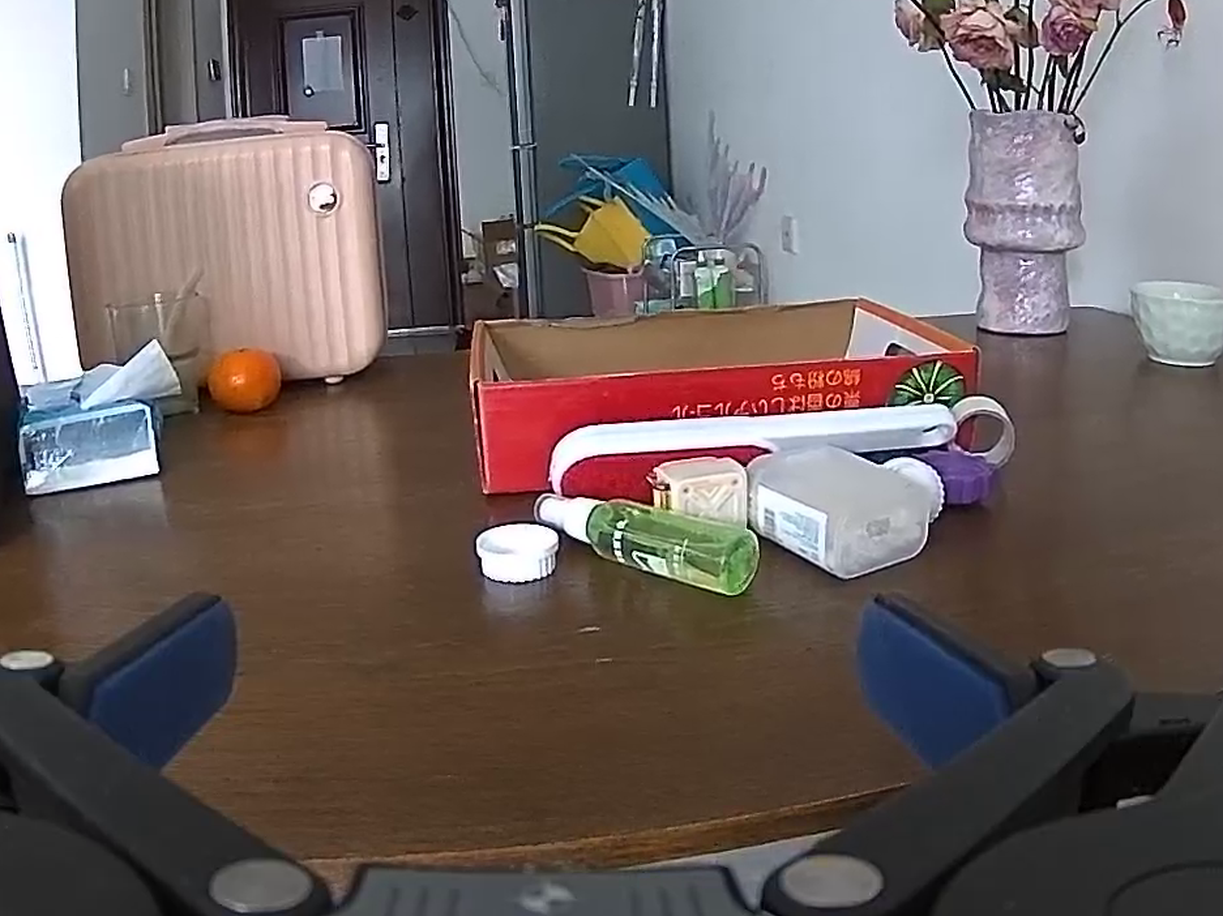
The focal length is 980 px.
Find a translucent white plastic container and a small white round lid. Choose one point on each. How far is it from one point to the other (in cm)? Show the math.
Translucent white plastic container: at (856, 517), depth ≈ 44.7 cm
Small white round lid: at (516, 552), depth ≈ 47.3 cm
Offset across the image ≈ 16.4 cm
Depth offset = 47.3 - 44.7 = 2.6 cm
Straight-line distance = √(offset across the image² + depth offset²) = √(16.4² + 2.6²) = 16.6 cm
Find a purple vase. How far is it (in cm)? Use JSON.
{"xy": [1023, 222], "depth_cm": 92.2}
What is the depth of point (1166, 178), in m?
0.95
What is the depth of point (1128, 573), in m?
0.41
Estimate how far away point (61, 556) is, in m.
0.52
